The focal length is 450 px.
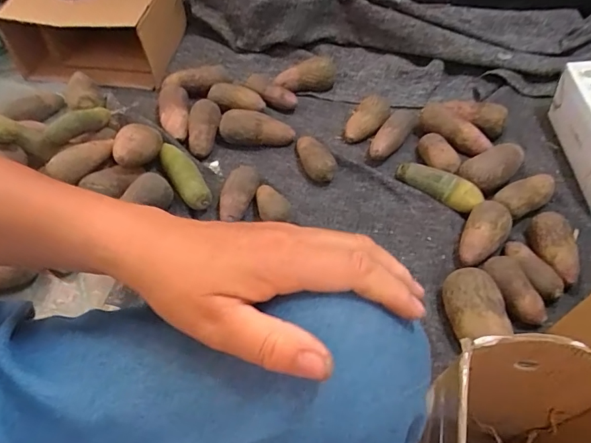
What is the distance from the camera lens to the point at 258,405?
20.2cm

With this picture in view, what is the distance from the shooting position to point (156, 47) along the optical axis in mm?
1213

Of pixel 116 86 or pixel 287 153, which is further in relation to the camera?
pixel 116 86

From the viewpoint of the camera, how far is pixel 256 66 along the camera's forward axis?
1268 millimetres

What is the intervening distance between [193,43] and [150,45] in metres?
0.16

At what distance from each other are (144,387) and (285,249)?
10.1 cm

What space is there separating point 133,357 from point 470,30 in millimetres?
1299

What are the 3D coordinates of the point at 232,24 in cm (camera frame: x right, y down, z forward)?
(-18.5, -57.8, 131.2)

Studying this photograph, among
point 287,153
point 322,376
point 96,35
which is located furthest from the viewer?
point 96,35

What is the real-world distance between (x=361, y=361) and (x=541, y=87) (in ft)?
4.11

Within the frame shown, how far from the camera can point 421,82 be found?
1211 millimetres

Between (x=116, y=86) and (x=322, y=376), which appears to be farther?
(x=116, y=86)

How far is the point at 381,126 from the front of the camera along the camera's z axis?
3.374 feet

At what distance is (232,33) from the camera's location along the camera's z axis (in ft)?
4.22

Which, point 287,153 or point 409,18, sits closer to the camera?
point 287,153

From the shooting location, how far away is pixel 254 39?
1297mm

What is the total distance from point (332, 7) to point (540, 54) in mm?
577

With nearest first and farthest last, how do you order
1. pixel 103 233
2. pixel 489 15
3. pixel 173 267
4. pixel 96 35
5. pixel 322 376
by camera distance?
1. pixel 322 376
2. pixel 173 267
3. pixel 103 233
4. pixel 96 35
5. pixel 489 15

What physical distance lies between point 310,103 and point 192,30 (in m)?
0.47

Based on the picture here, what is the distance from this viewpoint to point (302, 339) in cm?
18.9

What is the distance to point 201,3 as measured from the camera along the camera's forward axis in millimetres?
1285

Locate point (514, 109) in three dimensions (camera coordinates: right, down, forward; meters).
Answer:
(0.571, -0.292, 1.170)

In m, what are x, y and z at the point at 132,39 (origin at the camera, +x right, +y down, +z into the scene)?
(-0.391, -0.438, 1.072)
